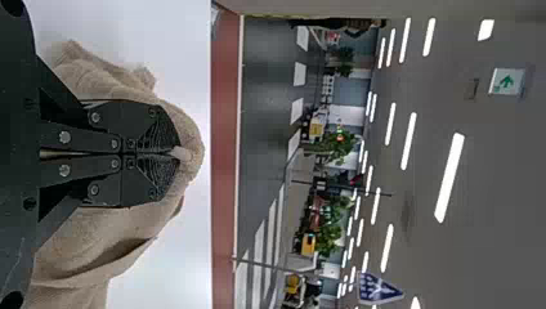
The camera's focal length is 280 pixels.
**Checking: how far is pixel (x=501, y=84) from my camera right now? Use feet.**
8.2 ft

**Work out which of pixel (x=229, y=169) and pixel (x=523, y=254) is closer to the camera.**
pixel (x=523, y=254)

**Is pixel (x=276, y=201) or pixel (x=498, y=213) the nearer one?**
pixel (x=498, y=213)

**How far off is pixel (x=276, y=201) from pixel (x=528, y=81)? Use feet.**
15.1 ft

**How far do you reckon pixel (x=498, y=213) is from pixel (x=229, y=169)? Use feet.**
9.0 ft

**In this picture, how far from the camera is pixel (x=528, y=81)? Use feet.**
8.1 ft

